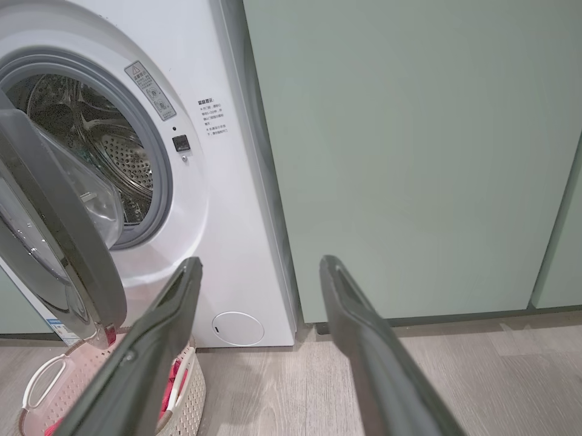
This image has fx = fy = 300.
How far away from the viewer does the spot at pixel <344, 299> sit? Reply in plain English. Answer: Approximately 0.086 metres.
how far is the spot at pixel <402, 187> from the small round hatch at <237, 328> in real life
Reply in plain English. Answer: It's about 0.432 metres.
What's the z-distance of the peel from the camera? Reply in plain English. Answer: I don't see the peel anywhere in the frame.
